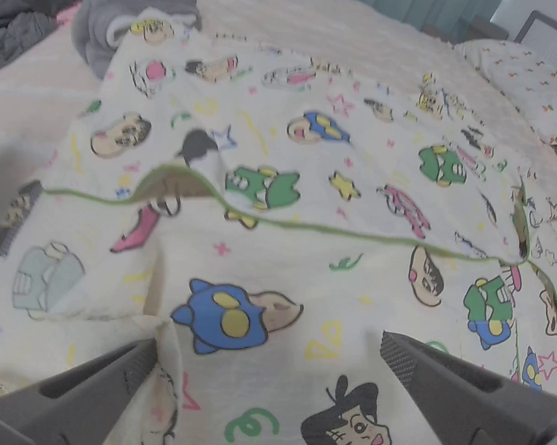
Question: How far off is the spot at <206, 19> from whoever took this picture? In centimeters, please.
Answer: 31.3

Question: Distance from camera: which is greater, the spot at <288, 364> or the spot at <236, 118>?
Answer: spot at <236, 118>

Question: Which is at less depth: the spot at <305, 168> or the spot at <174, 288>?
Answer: spot at <174, 288>

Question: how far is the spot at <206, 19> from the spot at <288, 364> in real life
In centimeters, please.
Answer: 47.6

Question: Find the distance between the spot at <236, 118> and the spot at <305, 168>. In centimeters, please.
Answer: 6.5

